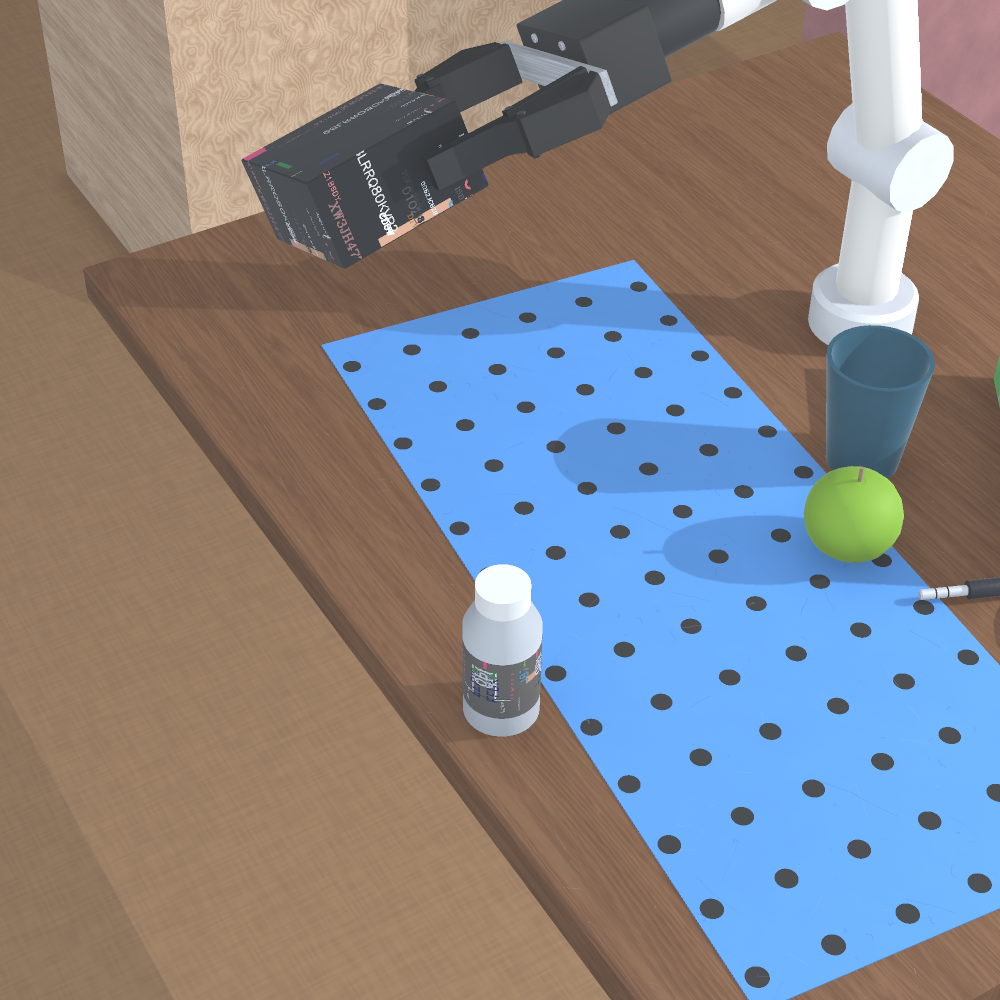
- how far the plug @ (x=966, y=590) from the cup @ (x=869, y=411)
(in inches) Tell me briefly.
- The Euclidean distance from the plug @ (x=966, y=590) to the cup @ (x=869, y=411) measures 4.9 inches.
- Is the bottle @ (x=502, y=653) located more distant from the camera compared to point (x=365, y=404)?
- no
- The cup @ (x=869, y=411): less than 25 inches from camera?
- no
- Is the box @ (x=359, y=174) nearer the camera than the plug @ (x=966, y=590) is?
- yes
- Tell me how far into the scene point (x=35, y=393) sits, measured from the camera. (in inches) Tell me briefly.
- Measured from the camera, point (x=35, y=393) is 99.8 inches away.
